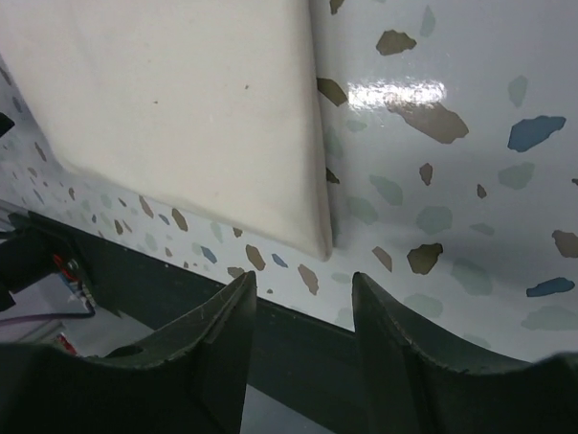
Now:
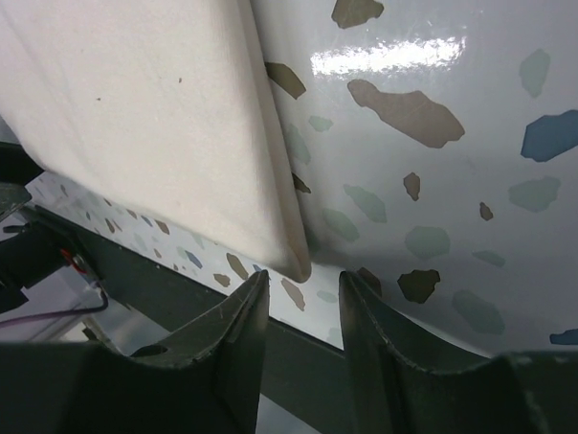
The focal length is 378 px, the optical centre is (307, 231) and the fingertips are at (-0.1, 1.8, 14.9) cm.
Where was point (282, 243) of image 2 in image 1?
[315, 223]
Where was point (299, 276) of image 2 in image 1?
[322, 256]
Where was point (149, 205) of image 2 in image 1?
[186, 196]
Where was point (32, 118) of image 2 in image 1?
[70, 121]
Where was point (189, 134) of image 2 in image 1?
[243, 132]
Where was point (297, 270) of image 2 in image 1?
[321, 251]
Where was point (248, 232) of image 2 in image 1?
[283, 217]
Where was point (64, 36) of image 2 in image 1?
[132, 50]
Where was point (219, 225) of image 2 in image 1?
[255, 213]
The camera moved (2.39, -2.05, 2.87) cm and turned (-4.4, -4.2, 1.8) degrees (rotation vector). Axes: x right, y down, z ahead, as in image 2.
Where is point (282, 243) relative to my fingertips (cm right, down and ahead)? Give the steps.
In image 1: (315, 223)
Lens distortion: small
With the camera's turn undone = (315, 223) rotated by (4.4, 4.2, -1.8) degrees = (342, 193)
Shift in x = 342 - 282 = 60 px
Pixels from centre = 342 - 307 = 35 px
Depth = (focal length * move right - pixels from centre * move ahead) / shift = (378 * 2.39 - 35 * 2.87) / 60 = (903.42 - 100.45) / 60 = 802.97 / 60 = 13.4 cm
Right of the camera = (x - centre x) * depth / focal length = (282 - 307) * 13.4 / 378 = -0.9 cm
Down from the camera = (y - centre y) * depth / focal length = (243 - 231) * 13.4 / 378 = 0.4 cm
From the fingertips = (right, down, depth) - fingertips = (-0.9, 0.4, 13.4) - (-0.1, 1.8, 14.9) = (-0.8, -1.4, -1.5) cm
Would the fingertips close on that exact spot? no
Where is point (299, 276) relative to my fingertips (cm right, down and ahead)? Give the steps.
In image 1: (322, 256)
Lens distortion: small
With the camera's turn undone = (322, 256) rotated by (4.4, 4.2, -1.8) degrees = (350, 226)
Shift in x = 350 - 299 = 51 px
Pixels from centre = 350 - 307 = 43 px
Depth = (focal length * move right - pixels from centre * move ahead) / shift = (378 * 2.39 - 43 * 2.87) / 51 = (903.42 - 123.41) / 51 = 780.01 / 51 = 15.3 cm
Right of the camera = (x - centre x) * depth / focal length = (299 - 307) * 15.3 / 378 = -0.3 cm
Down from the camera = (y - centre y) * depth / focal length = (276 - 231) * 15.3 / 378 = 1.8 cm
From the fingertips = (right, down, depth) - fingertips = (-0.3, 1.8, 15.3) - (-0.1, 1.8, 14.9) = (-0.2, 0.0, 0.4) cm
Would the fingertips close on that exact spot? yes
